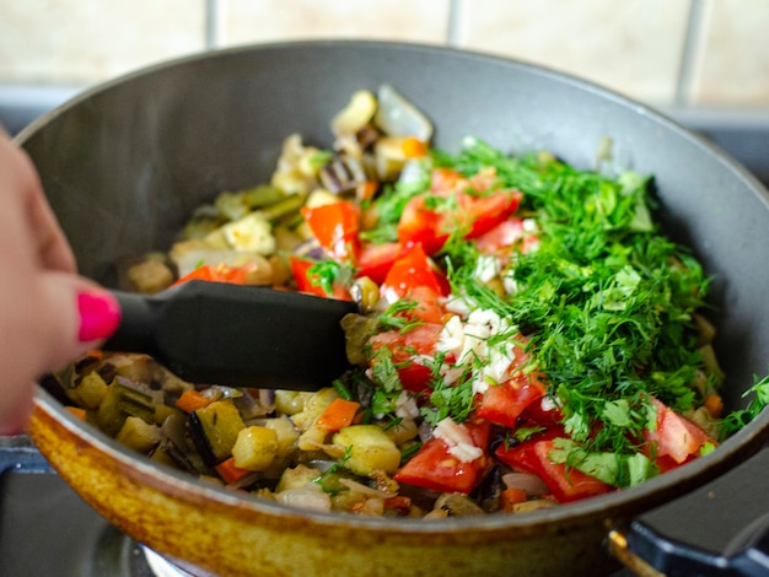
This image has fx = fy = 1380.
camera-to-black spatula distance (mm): 463
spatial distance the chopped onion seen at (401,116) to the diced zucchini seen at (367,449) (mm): 212
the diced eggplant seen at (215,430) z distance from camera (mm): 501
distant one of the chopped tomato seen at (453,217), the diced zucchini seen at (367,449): chopped tomato
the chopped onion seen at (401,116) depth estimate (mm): 649
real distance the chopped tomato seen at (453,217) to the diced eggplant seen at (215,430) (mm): 147
